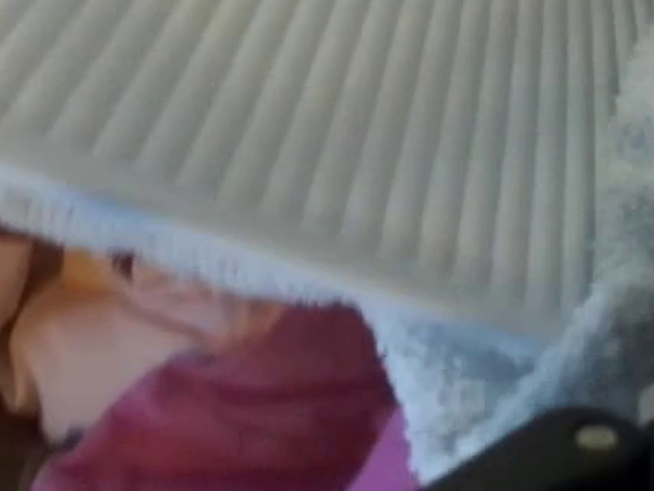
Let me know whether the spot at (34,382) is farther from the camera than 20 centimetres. yes
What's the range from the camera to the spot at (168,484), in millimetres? 351 millimetres.
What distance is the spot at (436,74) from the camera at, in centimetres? Approximately 21.1 centimetres.
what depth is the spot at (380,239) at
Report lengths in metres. It's roughly 0.174 metres from the lens.
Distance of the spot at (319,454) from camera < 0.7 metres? yes
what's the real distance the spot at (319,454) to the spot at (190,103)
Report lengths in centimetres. I'd say 19.2 centimetres.
